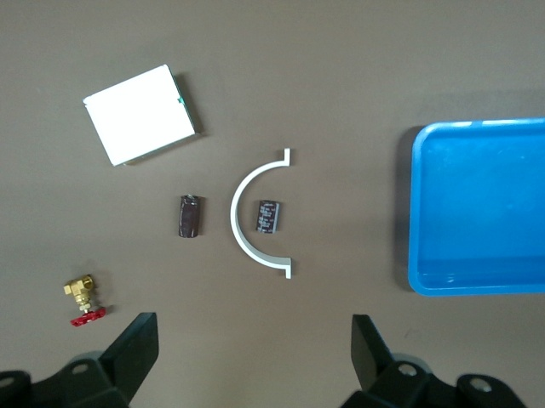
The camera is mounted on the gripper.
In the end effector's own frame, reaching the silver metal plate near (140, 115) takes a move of 17.7 centimeters left, 16.5 centimeters up and 30.7 centimeters forward.
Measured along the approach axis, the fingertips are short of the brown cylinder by 33.5 centimeters.
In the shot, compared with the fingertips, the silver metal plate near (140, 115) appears higher.
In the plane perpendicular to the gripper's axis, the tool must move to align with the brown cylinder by 12.1 centimeters left and 1.9 centimeters up.
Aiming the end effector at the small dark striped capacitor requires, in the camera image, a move up.
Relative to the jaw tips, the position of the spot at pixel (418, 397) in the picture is lower.
